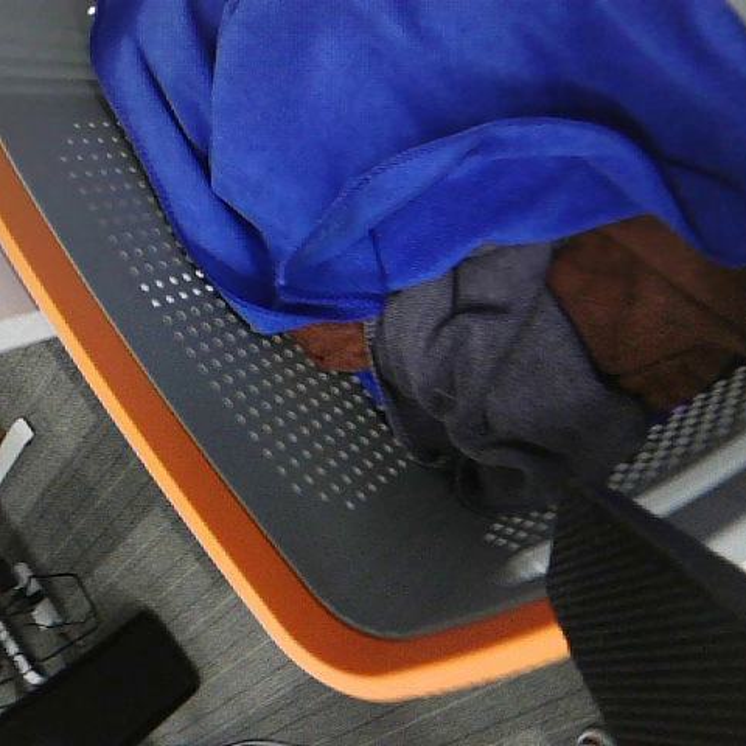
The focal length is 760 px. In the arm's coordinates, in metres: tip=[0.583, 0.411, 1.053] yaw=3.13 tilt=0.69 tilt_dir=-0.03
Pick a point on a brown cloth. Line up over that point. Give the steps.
Brown cloth: pixel (661, 305)
Where the gripper would land: (679, 248)
Gap right in the image ≈ -0.002 m
Gap up in the image ≈ -0.024 m
Image right, in the arm's axes = (cos(yaw), sin(yaw)) = (cos(3.13), sin(3.13)) = (-1.000, 0.012)
Image up, in the arm's axes = (-sin(yaw), cos(yaw)) = (-0.012, -1.000)
Move = gap right × image right + gap up × image up = -0.002 × (-1.000, 0.012) + (-0.024) × (-0.012, -1.000) = (0.002, 0.024) m
Target = tip + move = (0.583, 0.411) + (0.002, 0.024) = (0.585, 0.435) m
Distance to move = √(0.002² + 0.024²) = 0.024 m
Lined up before the move (within 0.02 m)? 0.024 ≥ 0.02, so no
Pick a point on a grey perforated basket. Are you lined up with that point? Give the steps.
Grey perforated basket: pixel (241, 420)
Where the gripper would land: (679, 248)
Gap right in the image ≈ -0.152 m
Gap up in the image ≈ -0.091 m
Image right, in the arm's axes = (cos(yaw), sin(yaw)) = (cos(3.13), sin(3.13)) = (-1.000, 0.012)
Image up, in the arm's axes = (-sin(yaw), cos(yaw)) = (-0.012, -1.000)
Move = gap right × image right + gap up × image up = -0.152 × (-1.000, 0.012) + (-0.091) × (-0.012, -1.000) = (0.153, 0.089) m
Target = tip + move = (0.583, 0.411) + (0.153, 0.089) = (0.736, 0.500) m
Distance to move = √(0.153² + 0.089²) = 0.177 m
Lined up (within 0.02 m)? 0.177 ≥ 0.02, so no
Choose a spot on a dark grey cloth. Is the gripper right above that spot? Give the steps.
Dark grey cloth: pixel (490, 375)
Where the gripper would land: (679, 248)
Gap right in the image ≈ -0.060 m
Gap up in the image ≈ -0.065 m
Image right, in the arm's axes = (cos(yaw), sin(yaw)) = (cos(3.13), sin(3.13)) = (-1.000, 0.012)
Image up, in the arm's axes = (-sin(yaw), cos(yaw)) = (-0.012, -1.000)
Move = gap right × image right + gap up × image up = -0.060 × (-1.000, 0.012) + (-0.065) × (-0.012, -1.000) = (0.061, 0.064) m
Target = tip + move = (0.583, 0.411) + (0.061, 0.064) = (0.644, 0.475) m
Distance to move = √(0.061² + 0.064²) = 0.088 m
Lined up (within 0.02 m)? 0.088 ≥ 0.02, so no
